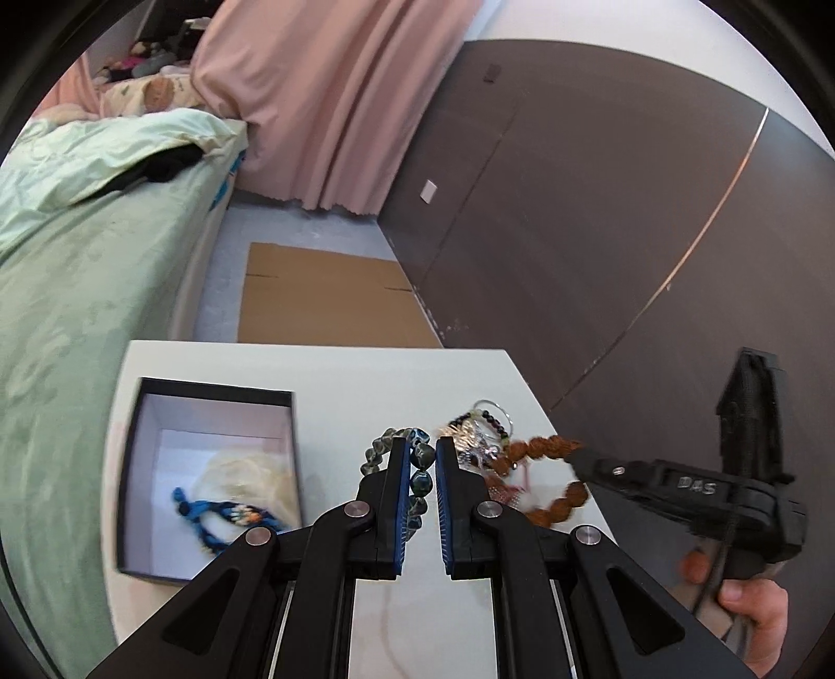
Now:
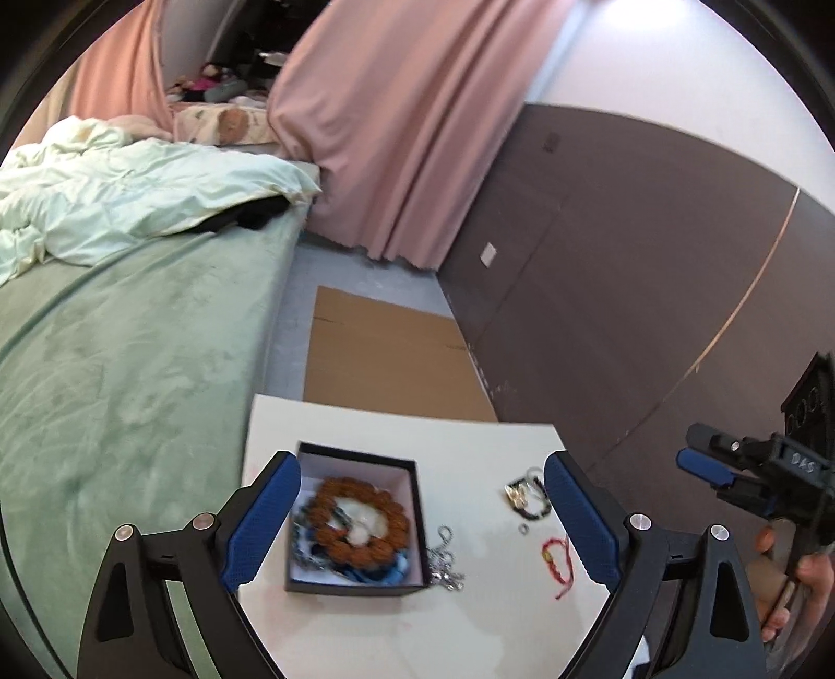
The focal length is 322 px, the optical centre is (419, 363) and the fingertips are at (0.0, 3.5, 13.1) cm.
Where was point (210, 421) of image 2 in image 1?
[82, 378]
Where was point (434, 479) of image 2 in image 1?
[344, 421]
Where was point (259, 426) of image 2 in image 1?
[129, 375]
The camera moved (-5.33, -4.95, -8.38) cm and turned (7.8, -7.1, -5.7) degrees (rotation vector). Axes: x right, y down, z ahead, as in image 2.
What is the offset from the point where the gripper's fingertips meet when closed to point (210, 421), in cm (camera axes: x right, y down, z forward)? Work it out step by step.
Match in image 1: (82, 378)
Lens distortion: too large to triangulate
Depth ≈ 27.1 cm
Right of the camera ≈ -21.1 cm
Down from the camera ≈ 5.9 cm
From the fingertips = (right, down, depth) - fingertips = (-21.1, 5.9, 27.1) - (0.0, 3.5, 13.1) = (-21.1, 2.4, 14.0) cm
Between the fingers? no
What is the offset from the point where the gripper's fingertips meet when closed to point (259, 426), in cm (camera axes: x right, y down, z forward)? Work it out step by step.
Match in image 1: (129, 375)
Lens distortion: too large to triangulate
Depth ≈ 29.2 cm
Right of the camera ≈ -16.2 cm
Down from the camera ≈ 6.4 cm
From the fingertips = (right, down, depth) - fingertips = (-16.2, 6.4, 29.2) - (0.0, 3.5, 13.1) = (-16.2, 2.9, 16.1) cm
Between the fingers? no
